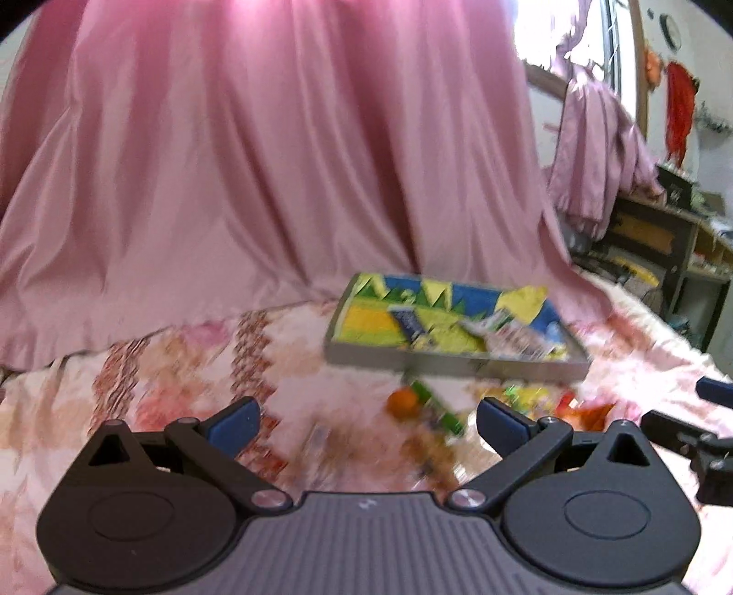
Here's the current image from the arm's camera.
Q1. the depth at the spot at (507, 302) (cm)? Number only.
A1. 58.4

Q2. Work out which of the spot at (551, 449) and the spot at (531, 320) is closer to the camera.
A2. spot at (551, 449)

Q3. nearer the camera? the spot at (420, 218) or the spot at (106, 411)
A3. spot at (106, 411)

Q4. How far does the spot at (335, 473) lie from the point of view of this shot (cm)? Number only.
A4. 25.2

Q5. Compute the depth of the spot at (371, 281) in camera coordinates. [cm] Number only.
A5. 61.0

